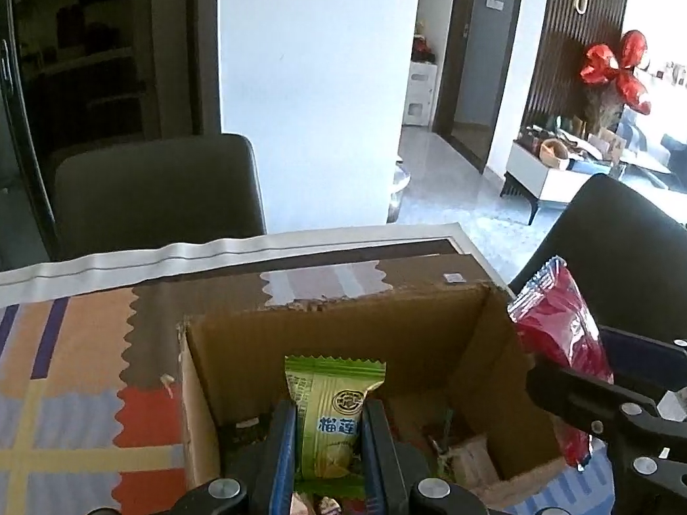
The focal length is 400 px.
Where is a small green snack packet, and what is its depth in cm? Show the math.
Pixel: (326, 389)
Edge pixels: (335, 358), (335, 477)
Size in pixels = 477 - 358 = 119 px
Physical size: about 3.6 cm
Depth = focal length * physical size / size in pixels = 400 * 3.6 / 119 = 12.1 cm
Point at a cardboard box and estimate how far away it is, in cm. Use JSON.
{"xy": [447, 341], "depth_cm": 32.1}
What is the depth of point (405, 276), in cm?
52.8
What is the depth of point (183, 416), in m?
0.194
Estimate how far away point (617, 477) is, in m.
0.081
